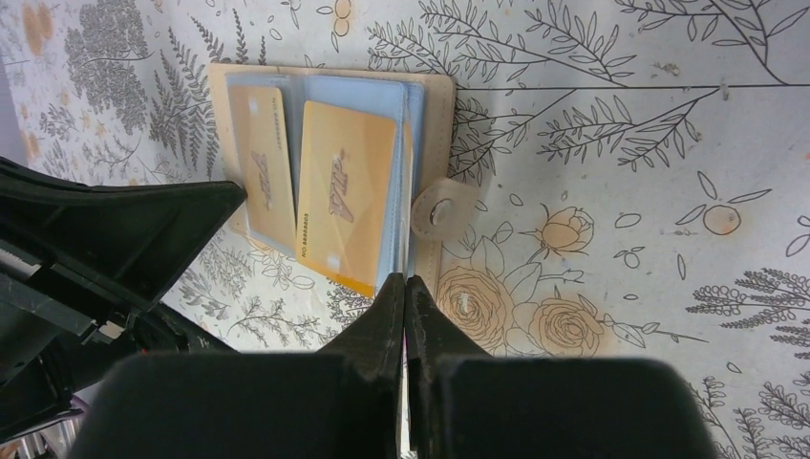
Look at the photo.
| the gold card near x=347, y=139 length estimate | 0.083 metres. |
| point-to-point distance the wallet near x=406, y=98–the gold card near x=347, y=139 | 0.035 metres. |
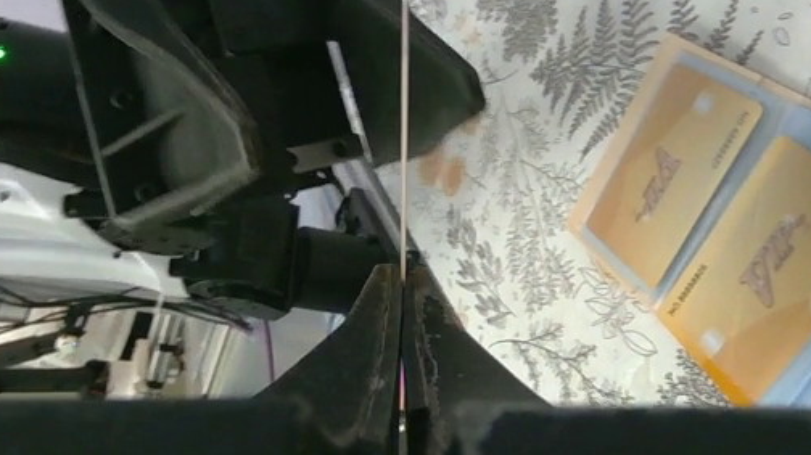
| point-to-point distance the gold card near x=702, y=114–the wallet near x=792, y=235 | 0.068 metres. |
